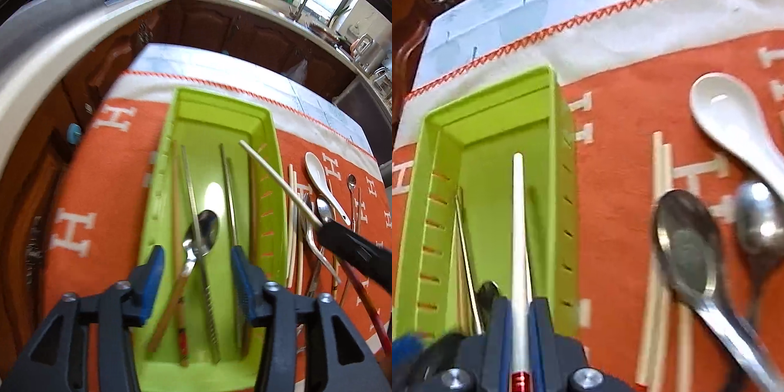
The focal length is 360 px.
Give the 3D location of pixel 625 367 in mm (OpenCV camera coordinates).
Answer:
(24, 93, 183)

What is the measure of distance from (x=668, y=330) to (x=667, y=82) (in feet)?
0.529

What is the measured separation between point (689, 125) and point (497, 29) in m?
0.246

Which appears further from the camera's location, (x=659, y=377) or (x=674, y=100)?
(x=674, y=100)

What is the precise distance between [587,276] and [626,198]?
5.4 centimetres

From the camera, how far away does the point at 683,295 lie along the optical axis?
0.178 m

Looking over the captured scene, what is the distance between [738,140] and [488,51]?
0.863ft

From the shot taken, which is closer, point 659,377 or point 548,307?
point 548,307

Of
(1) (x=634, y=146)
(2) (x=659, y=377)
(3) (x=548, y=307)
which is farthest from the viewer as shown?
(1) (x=634, y=146)

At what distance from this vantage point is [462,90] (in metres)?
0.325

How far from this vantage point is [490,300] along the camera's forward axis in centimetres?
21.7

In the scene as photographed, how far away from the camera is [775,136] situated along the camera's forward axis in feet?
0.648

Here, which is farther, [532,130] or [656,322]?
[532,130]

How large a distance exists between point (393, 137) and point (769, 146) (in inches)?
17.74

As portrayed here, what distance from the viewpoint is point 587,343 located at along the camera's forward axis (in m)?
0.197

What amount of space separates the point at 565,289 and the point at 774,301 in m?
0.114

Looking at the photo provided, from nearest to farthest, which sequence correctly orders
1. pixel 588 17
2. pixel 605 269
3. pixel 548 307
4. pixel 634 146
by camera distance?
pixel 548 307
pixel 605 269
pixel 634 146
pixel 588 17

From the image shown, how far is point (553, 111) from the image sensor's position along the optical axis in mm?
209

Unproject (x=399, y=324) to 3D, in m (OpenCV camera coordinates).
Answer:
(-0.120, 0.084, 0.199)

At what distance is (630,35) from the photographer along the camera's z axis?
269 mm

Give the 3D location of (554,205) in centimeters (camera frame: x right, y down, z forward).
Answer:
(-1.7, 0.5, 18.4)

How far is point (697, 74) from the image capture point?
0.764 feet

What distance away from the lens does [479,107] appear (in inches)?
10.13
